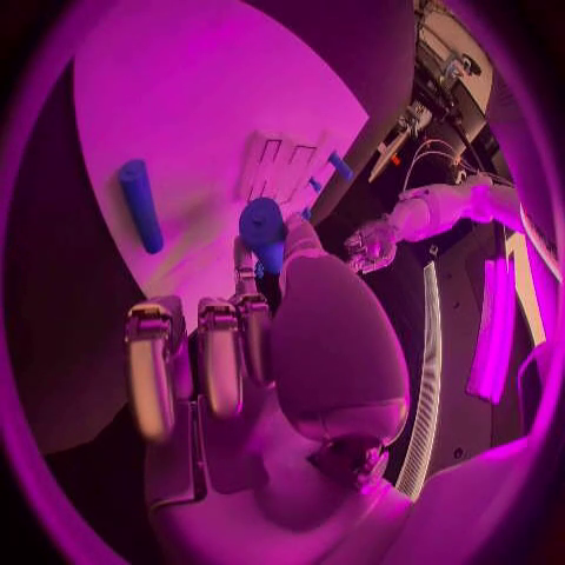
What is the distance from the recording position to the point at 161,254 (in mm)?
114

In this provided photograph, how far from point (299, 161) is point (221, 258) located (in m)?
0.140

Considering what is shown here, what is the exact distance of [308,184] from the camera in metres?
0.256

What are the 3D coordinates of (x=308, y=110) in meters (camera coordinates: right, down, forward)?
(0.030, -0.136, 0.120)

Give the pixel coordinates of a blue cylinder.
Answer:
(140,206)

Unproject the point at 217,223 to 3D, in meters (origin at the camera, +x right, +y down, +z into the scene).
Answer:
(-0.063, -0.048, 0.150)

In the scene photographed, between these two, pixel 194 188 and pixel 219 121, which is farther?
pixel 194 188

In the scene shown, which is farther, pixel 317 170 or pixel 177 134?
pixel 317 170

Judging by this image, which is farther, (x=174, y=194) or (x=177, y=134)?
(x=174, y=194)

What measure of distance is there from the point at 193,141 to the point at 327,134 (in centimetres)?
18.3

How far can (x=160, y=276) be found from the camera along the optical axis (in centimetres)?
12.8

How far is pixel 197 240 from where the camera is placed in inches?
5.61

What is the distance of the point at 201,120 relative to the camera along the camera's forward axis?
6.8 cm

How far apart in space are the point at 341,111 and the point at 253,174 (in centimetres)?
15.1

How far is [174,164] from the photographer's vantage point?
0.074m

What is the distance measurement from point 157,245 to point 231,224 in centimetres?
9.8

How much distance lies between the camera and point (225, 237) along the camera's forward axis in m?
0.180

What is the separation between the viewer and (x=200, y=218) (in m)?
0.126
